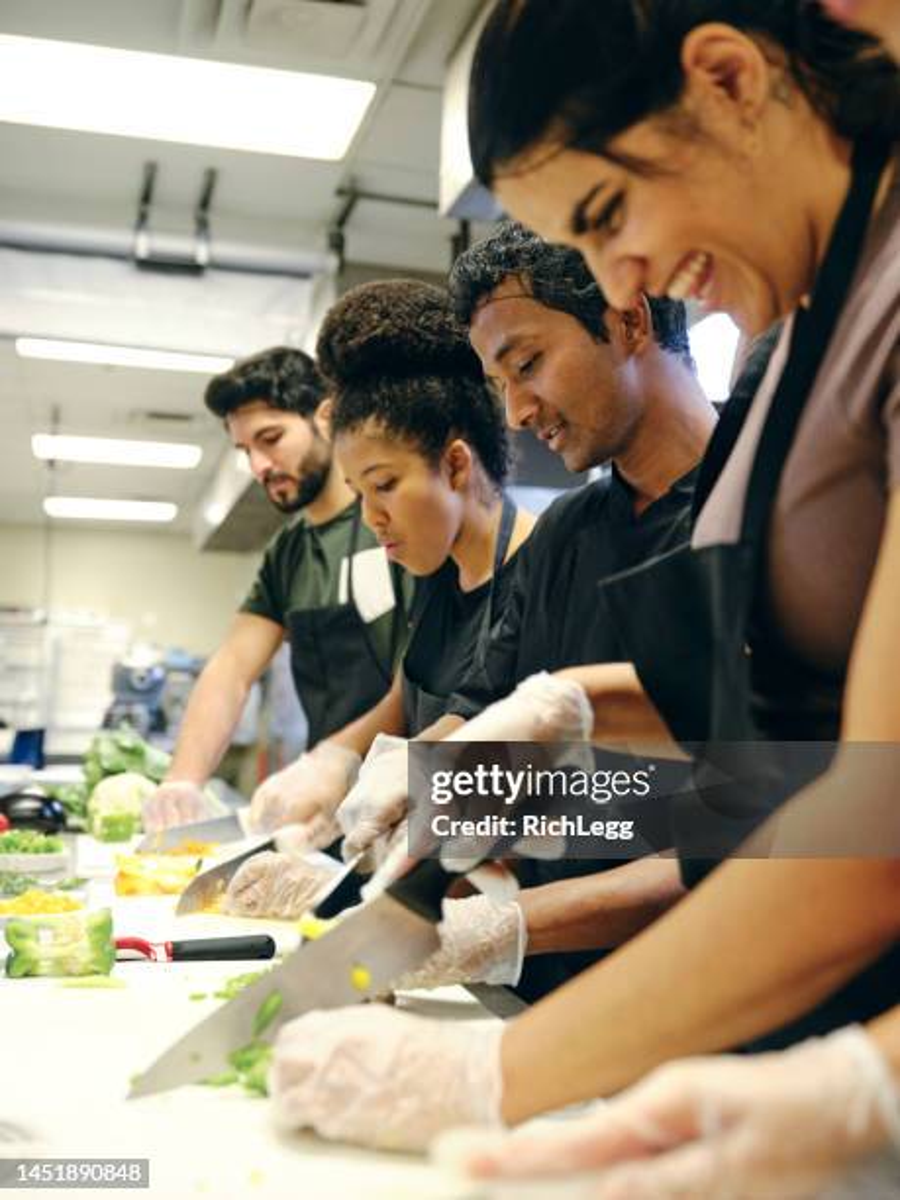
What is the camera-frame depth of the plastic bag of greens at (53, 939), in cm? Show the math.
Edge pixels: (6, 950), (115, 942)
True span across the line of sight ≈ 12.3 cm
Span in pixels = √((115 - 6)² + (950 - 942)²) = 109 px
Focal length ≈ 1190 px
Distance from the camera = focal length · true span / span in pixels = 1190 · 12.3 / 109 = 134.3 cm
